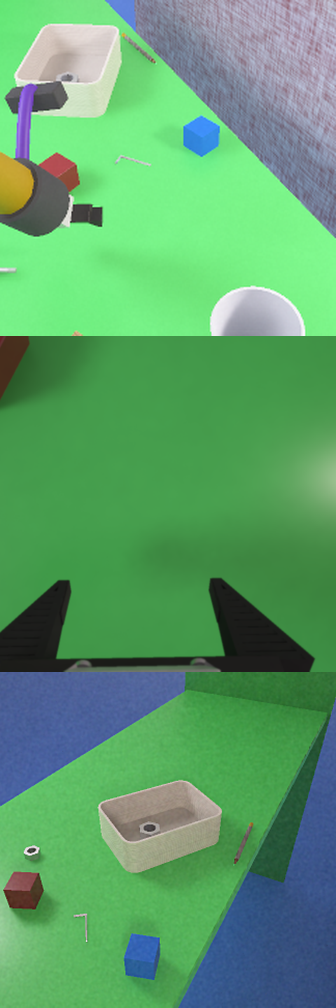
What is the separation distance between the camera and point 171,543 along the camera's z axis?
211mm

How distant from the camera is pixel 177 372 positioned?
0.684 feet

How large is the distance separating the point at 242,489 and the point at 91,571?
111 millimetres

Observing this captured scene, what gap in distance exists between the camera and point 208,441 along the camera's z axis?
0.712 ft

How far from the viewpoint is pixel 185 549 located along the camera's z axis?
0.703 feet

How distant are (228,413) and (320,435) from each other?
0.241 ft

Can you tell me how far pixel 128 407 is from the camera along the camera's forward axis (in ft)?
0.65

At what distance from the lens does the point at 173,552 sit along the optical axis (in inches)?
8.32

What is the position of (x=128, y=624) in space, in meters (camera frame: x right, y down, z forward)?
(-0.024, 0.074, 0.203)

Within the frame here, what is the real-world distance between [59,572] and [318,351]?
230 mm

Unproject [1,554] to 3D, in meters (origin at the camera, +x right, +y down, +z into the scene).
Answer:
(-0.092, 0.028, 0.178)

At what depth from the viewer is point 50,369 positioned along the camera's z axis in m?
0.18

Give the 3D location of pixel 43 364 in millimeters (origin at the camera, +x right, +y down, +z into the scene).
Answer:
(-70, -77, 182)

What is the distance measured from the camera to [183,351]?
8.24 inches

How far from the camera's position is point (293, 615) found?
0.24 meters
